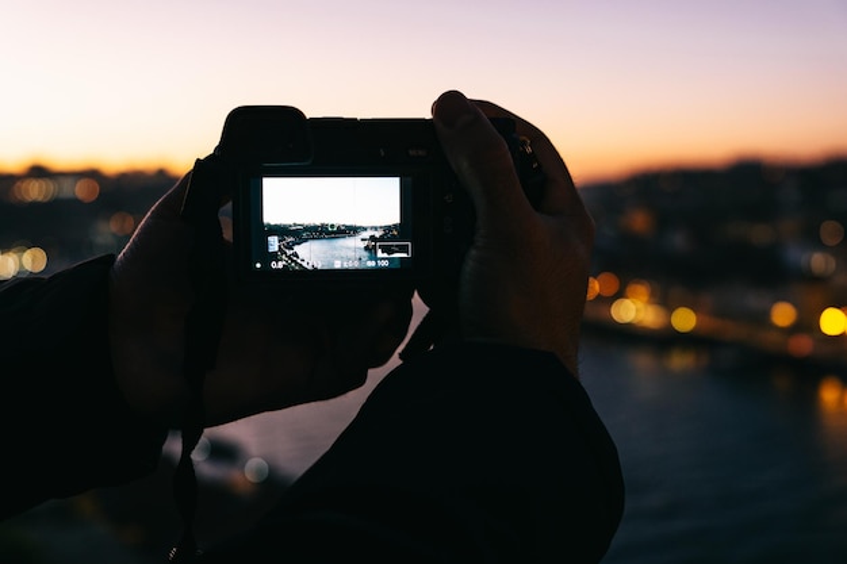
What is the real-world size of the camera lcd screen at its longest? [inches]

2.5 inches

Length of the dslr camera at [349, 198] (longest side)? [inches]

4.8 inches

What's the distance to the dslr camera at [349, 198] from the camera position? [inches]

21.2 inches

